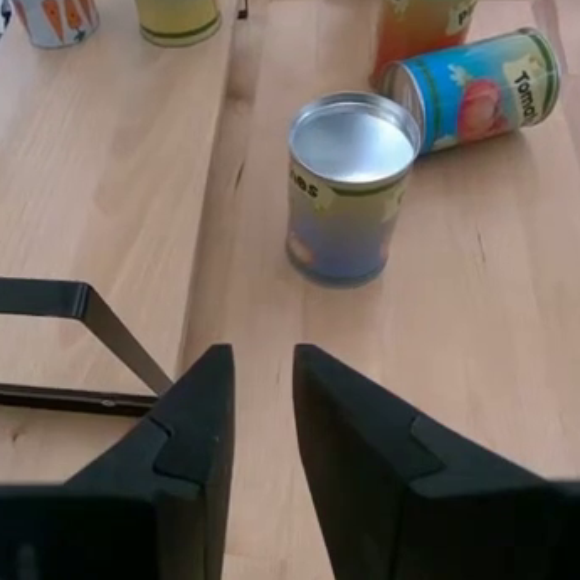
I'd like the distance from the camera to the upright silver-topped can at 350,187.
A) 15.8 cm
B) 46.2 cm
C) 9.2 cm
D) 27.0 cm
D
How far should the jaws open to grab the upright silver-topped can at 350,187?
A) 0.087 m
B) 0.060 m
B
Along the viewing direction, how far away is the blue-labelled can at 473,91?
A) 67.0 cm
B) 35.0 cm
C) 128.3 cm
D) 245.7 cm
B
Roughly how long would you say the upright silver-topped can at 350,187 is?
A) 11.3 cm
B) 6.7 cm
A
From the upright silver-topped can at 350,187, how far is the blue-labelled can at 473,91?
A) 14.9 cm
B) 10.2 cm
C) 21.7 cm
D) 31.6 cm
A
